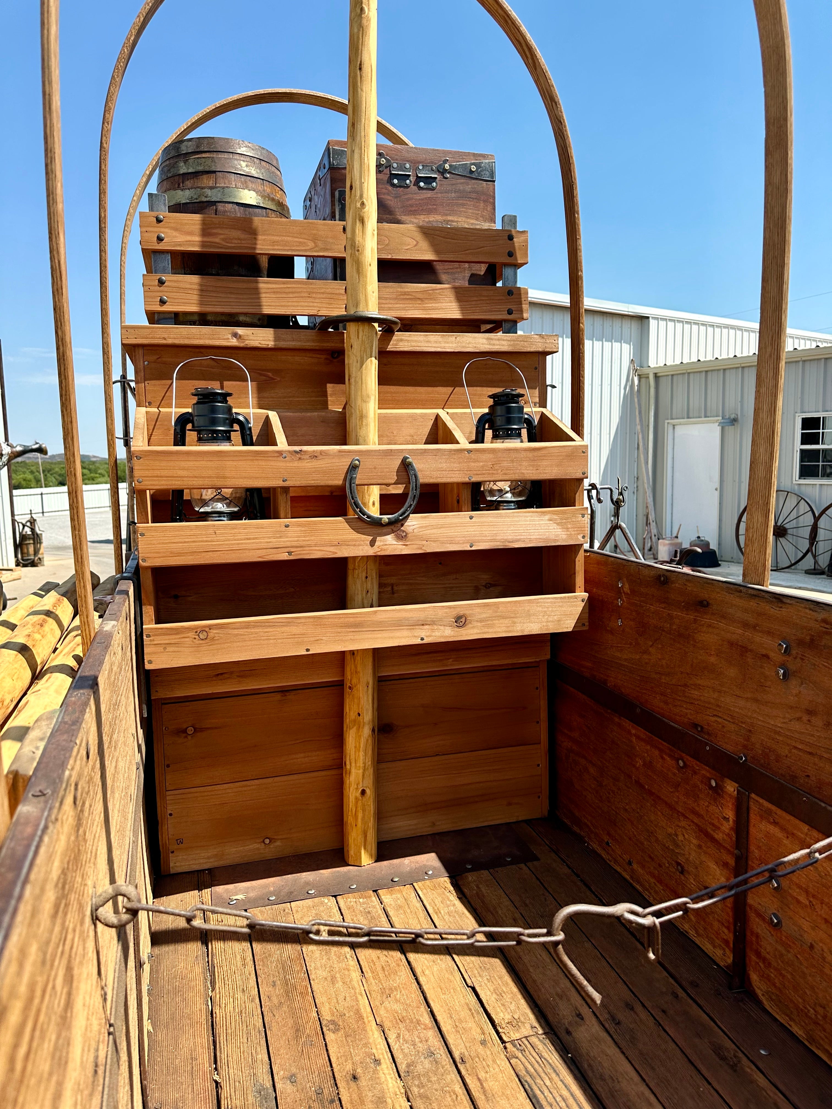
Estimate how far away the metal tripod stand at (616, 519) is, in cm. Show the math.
Edges: (619, 476), (639, 560)
True size ≈ 31.3 cm
Size in the image = sqrt((639 - 619)^2 + (560 - 476)^2) = 86 px
Focal length ≈ 760 px
Depth = focal length * true size / size in the image = 760 * 31.3 / 86 = 276.6 cm
